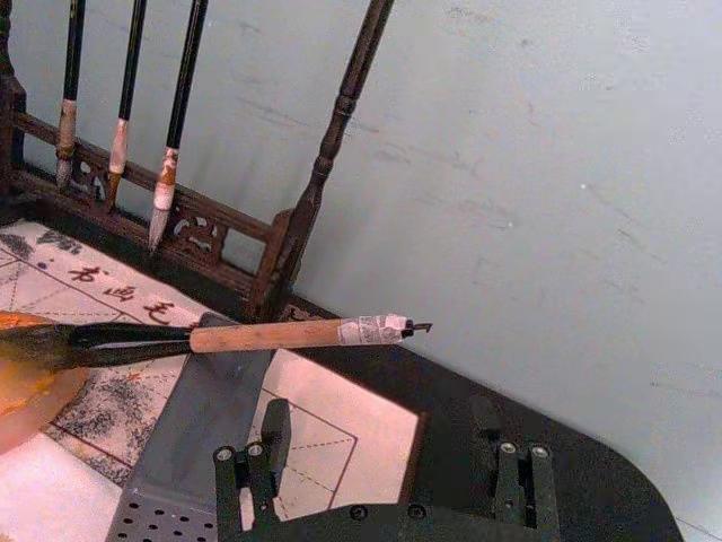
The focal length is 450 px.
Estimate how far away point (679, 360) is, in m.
0.388
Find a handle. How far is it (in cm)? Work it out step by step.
Location: (367, 330)
Edge pixels: (191, 339), (411, 328)
Size in the image = sqrt((411 - 191)^2 + (339 - 328)^2) = 220 px
Physical size: about 11.6 cm
Distance from the camera = focal length * physical size / size in the image = 450 * 11.6 / 220 = 23.7 cm
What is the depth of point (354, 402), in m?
0.348
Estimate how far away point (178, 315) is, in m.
0.362
